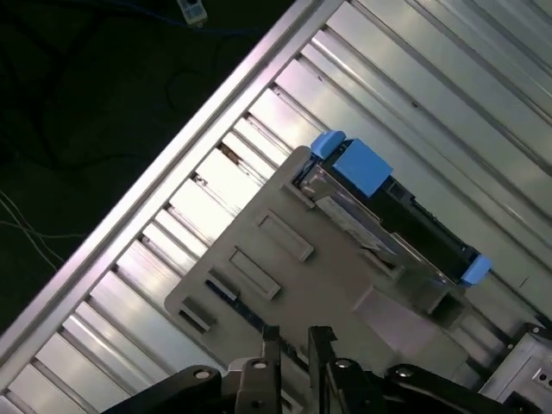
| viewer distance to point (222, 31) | 1169 mm. |
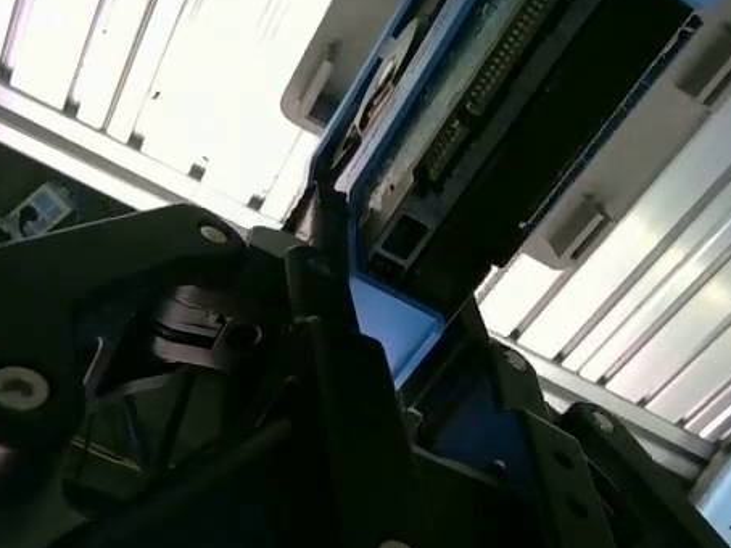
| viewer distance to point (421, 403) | 134 mm. |
